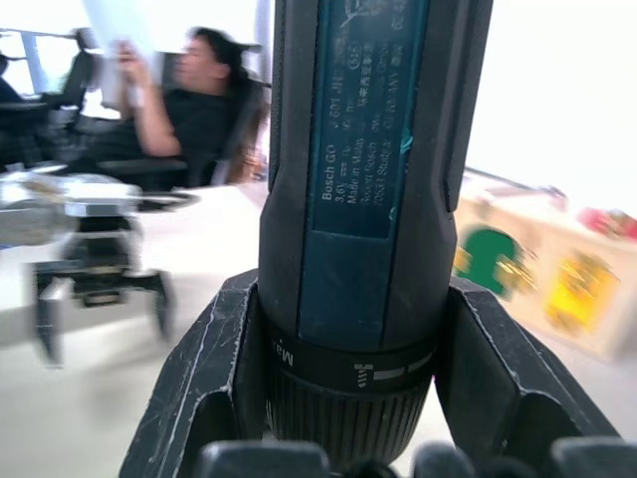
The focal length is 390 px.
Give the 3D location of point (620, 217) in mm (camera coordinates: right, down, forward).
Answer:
(313, -22, 408)

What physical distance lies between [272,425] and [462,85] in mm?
77

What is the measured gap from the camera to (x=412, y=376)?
0.074 metres

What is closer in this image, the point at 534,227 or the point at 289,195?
the point at 289,195

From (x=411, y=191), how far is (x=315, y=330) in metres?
0.029

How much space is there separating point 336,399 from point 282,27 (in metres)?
0.065

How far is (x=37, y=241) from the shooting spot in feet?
1.148

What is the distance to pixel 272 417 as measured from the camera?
0.277ft

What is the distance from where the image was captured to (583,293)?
0.413 meters

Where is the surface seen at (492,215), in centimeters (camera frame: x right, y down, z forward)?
(20.4, -2.7, 46.8)

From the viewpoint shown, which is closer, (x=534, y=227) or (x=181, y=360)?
(x=181, y=360)

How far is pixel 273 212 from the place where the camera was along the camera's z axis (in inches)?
2.67

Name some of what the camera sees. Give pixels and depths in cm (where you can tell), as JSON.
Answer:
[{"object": "seated person", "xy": [188, 119]}, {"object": "electric screwdriver", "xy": [348, 198], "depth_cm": 6.2}]

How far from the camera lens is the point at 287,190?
6.5cm

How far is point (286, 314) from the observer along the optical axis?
2.77 inches

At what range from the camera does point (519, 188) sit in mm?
486

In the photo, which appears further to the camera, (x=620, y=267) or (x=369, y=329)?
(x=620, y=267)
